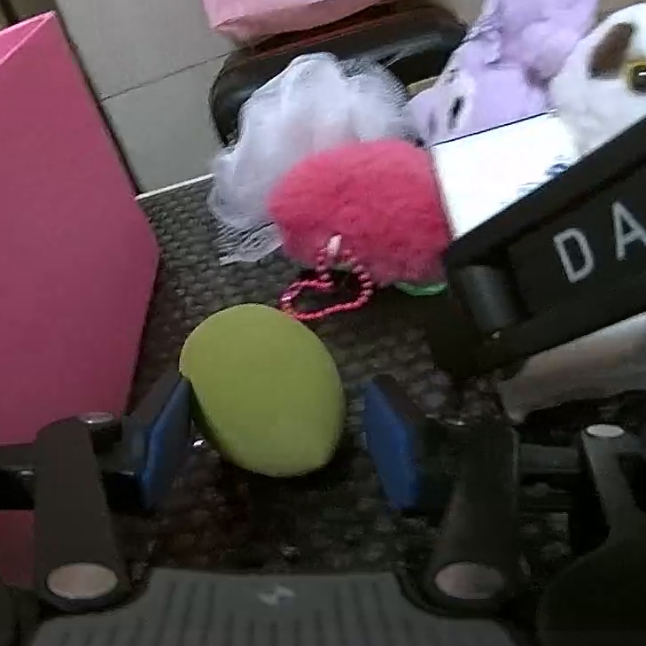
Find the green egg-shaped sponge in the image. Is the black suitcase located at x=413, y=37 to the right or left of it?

Right.

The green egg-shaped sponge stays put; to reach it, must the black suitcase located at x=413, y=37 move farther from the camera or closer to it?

Closer.

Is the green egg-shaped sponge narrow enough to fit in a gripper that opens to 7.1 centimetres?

Yes.

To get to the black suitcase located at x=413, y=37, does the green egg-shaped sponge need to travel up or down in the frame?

Up.

